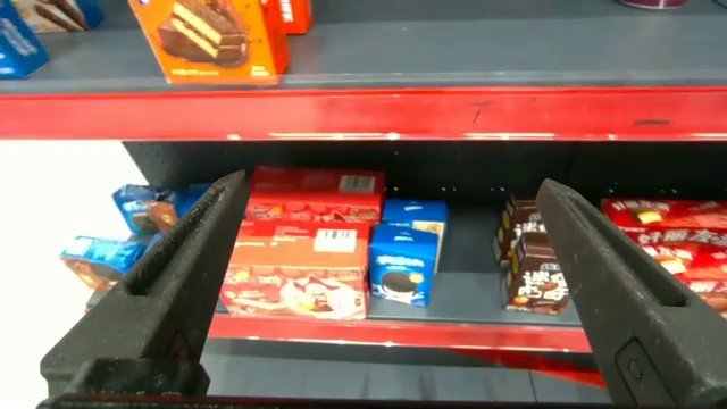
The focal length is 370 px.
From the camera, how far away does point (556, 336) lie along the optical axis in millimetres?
582

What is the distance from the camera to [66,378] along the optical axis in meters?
0.06

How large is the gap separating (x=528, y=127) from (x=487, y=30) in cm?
12.2

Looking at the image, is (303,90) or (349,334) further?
(349,334)

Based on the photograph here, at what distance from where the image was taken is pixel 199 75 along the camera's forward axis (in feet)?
1.02

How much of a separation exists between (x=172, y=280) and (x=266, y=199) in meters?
0.51

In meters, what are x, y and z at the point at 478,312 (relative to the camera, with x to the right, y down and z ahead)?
(0.188, 0.165, 0.591)

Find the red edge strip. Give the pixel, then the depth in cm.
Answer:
(364, 114), 30.7 cm

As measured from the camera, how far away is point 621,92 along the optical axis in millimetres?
276

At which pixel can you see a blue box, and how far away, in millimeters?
[404, 261], 531 millimeters

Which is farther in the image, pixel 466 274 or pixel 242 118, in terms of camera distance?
pixel 466 274

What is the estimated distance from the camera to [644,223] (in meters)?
0.54

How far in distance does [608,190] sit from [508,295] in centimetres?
32.0

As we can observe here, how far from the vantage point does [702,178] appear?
2.162ft

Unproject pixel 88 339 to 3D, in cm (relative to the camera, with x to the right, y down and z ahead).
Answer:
(-5.0, 2.4, 6.9)

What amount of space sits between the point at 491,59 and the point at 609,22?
0.467 feet

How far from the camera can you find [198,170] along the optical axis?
2.482 ft

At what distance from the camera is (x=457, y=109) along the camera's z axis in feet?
0.97

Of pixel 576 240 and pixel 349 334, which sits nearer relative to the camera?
pixel 576 240
